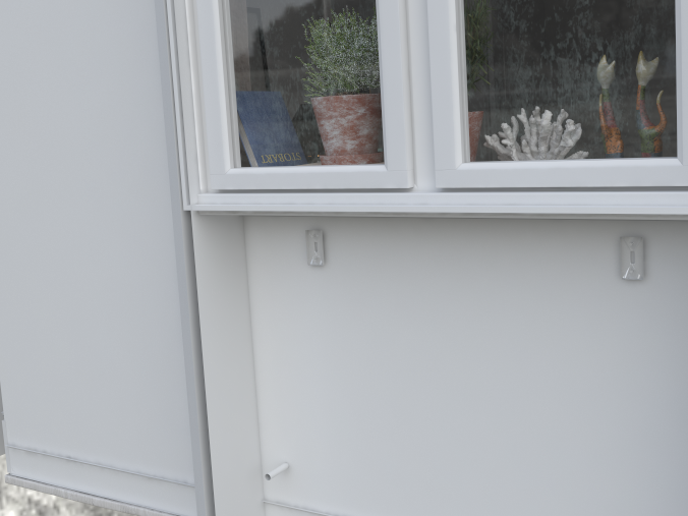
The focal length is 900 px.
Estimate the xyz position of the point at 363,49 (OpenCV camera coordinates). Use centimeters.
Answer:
(4, -39, 167)

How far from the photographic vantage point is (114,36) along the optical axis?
2143 mm

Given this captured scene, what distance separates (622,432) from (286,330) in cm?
75

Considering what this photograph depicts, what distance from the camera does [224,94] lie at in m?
1.84

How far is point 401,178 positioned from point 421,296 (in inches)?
11.4

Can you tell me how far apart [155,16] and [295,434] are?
1009mm

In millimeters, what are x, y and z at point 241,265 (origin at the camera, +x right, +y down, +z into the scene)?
(-230, 16, 2030)

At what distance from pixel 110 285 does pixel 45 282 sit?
24 cm

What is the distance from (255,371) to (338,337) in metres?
0.25

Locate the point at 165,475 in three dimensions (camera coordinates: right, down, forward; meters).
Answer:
(-0.45, 0.55, 2.30)

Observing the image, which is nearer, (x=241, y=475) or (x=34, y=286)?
(x=241, y=475)

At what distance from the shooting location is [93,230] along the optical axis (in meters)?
2.29

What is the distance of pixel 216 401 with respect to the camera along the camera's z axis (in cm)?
197

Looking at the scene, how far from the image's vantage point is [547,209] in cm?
148

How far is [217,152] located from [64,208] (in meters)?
0.66

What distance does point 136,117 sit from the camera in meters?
2.15

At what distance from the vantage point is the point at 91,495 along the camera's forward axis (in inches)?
96.2

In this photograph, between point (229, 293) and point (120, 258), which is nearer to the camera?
point (229, 293)

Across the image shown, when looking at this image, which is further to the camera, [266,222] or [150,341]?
[150,341]

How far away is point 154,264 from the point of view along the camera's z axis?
2196 mm

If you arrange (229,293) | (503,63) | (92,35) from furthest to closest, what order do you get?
(92,35)
(229,293)
(503,63)

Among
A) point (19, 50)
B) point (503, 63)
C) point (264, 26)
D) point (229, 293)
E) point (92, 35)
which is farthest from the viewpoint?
point (19, 50)

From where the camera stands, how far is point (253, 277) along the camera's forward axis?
2042 mm
